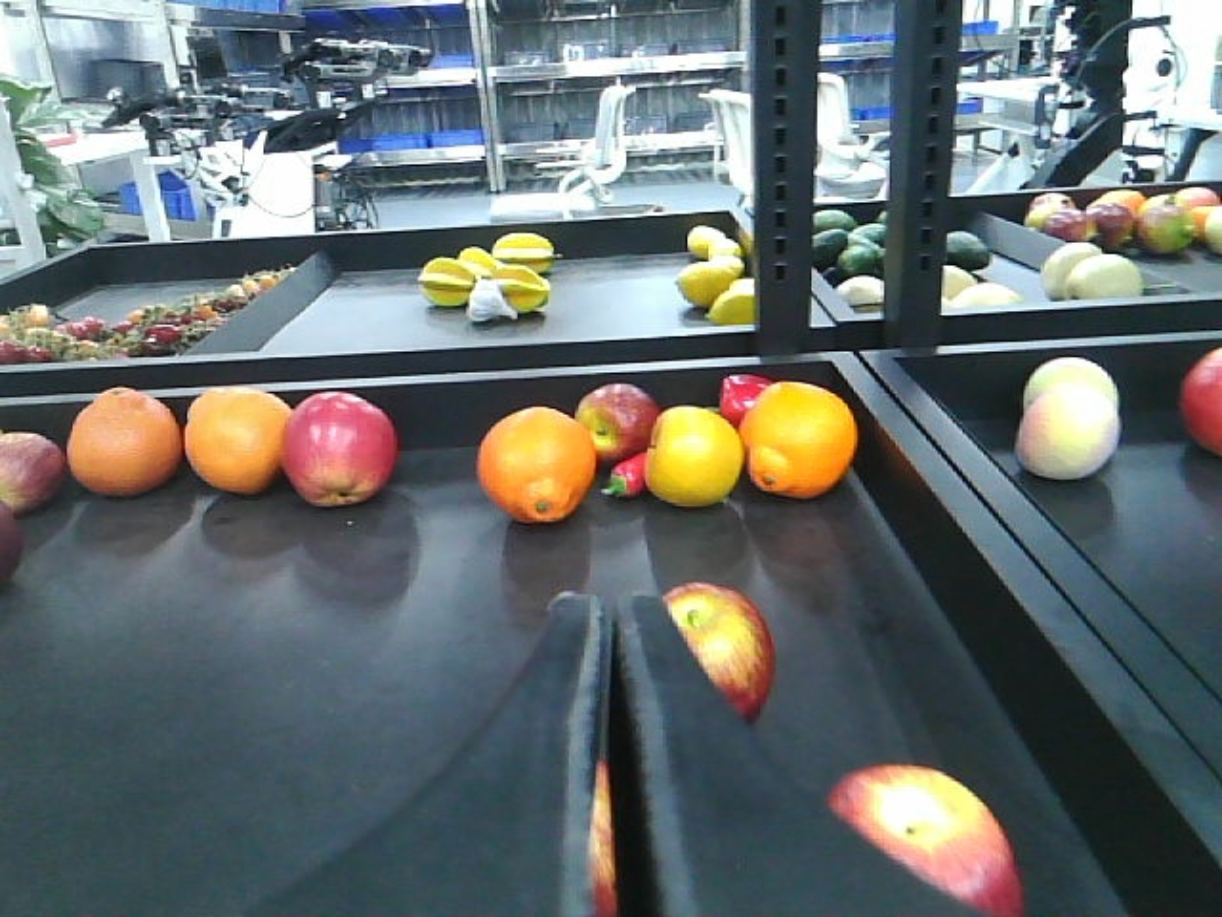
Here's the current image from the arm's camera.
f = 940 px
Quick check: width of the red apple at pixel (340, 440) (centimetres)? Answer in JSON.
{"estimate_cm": 9}
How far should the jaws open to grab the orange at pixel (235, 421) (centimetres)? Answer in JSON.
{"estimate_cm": 8}
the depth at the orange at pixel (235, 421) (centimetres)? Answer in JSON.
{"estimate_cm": 82}
